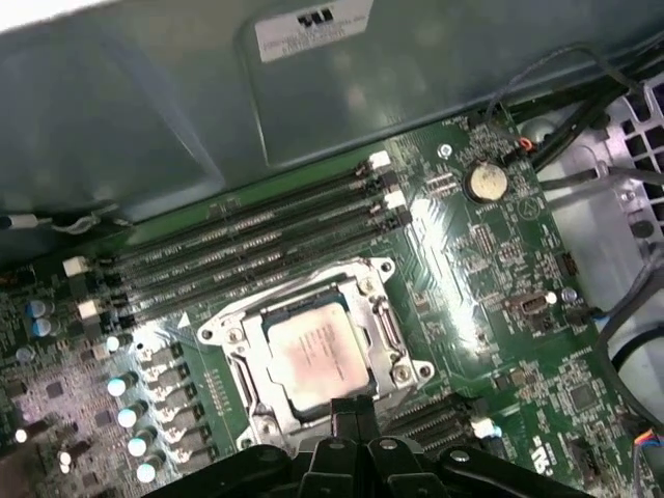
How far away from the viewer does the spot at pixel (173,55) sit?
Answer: 95mm.
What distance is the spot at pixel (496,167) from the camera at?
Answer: 214mm.
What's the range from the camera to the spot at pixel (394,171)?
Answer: 197mm.
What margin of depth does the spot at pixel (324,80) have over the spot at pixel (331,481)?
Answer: 44mm.
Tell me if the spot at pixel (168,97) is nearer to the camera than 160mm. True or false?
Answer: True.
